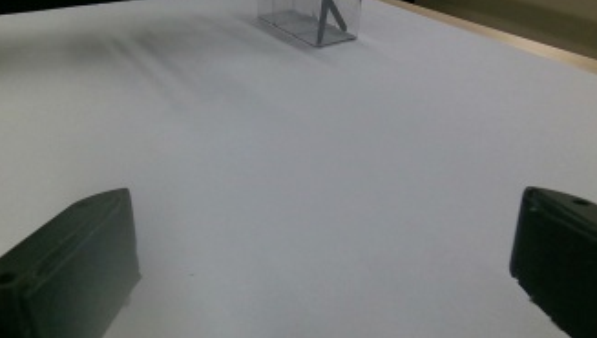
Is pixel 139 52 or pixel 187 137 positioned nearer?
pixel 187 137

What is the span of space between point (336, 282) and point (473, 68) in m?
0.283

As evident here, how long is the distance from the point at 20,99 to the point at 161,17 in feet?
0.748

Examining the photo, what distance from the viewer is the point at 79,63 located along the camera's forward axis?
378 mm

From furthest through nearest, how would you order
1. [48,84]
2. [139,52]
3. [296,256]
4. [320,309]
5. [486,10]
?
1. [486,10]
2. [139,52]
3. [48,84]
4. [296,256]
5. [320,309]

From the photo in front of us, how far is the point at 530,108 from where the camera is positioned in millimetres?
313

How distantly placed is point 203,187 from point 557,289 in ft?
0.622

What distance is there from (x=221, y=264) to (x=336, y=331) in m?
0.062

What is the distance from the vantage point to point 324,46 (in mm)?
414

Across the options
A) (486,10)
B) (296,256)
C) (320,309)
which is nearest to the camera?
(320,309)

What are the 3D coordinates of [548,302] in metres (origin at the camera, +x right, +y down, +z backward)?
(0.047, 0.025, -0.076)

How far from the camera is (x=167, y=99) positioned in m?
0.319

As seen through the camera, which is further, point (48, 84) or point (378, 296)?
point (48, 84)

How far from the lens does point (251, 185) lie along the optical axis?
0.233m

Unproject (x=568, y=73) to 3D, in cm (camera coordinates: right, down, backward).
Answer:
(24.6, -8.6, -36.7)

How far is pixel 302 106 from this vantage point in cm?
31.2

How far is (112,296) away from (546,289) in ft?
0.280

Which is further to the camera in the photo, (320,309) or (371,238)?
(371,238)

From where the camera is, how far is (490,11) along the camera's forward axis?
1493mm

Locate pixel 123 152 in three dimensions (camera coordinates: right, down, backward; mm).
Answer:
(-116, -11, -260)

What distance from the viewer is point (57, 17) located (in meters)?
0.494

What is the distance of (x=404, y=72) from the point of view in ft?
1.201

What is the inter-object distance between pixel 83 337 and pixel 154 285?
0.113m
